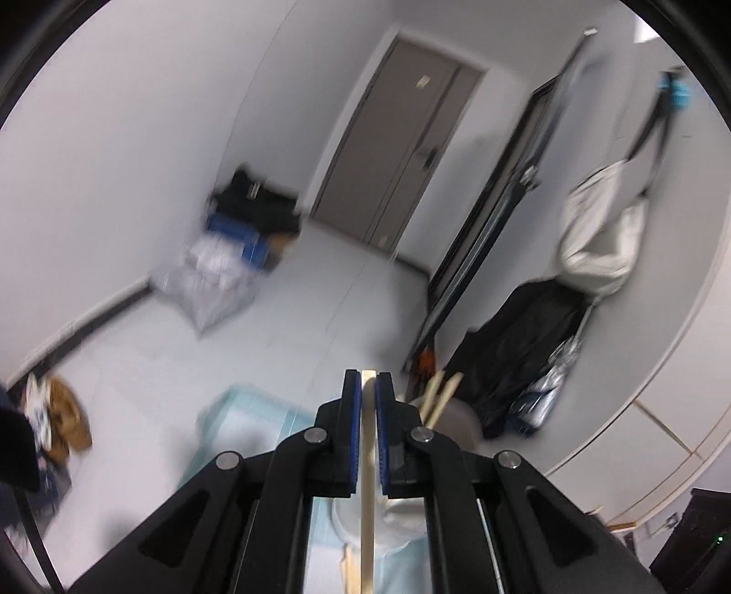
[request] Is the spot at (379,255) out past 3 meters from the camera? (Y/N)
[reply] N
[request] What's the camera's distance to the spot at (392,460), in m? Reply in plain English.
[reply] Approximately 0.07 meters.
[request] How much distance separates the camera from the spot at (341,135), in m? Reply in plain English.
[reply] Its depth is about 2.10 meters.
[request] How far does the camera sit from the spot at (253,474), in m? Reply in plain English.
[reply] 0.06 meters or so.
